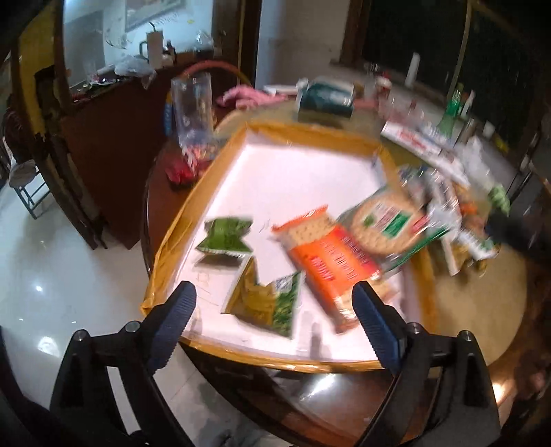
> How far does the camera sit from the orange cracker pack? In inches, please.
Roughly 6.9 inches from the viewpoint.
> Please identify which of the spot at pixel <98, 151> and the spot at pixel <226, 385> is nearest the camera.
The spot at pixel <226, 385> is nearer.
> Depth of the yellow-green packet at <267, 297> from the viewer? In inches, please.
The camera is 5.7 inches from the yellow-green packet at <267, 297>.
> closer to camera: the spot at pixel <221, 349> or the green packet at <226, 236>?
The spot at pixel <221, 349>, I think.
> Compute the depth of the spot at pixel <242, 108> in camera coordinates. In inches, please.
The spot at pixel <242, 108> sits about 21.0 inches away.
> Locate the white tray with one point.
<293, 179>
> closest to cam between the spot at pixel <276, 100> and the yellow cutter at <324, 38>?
I can't tell, because I don't see any yellow cutter.
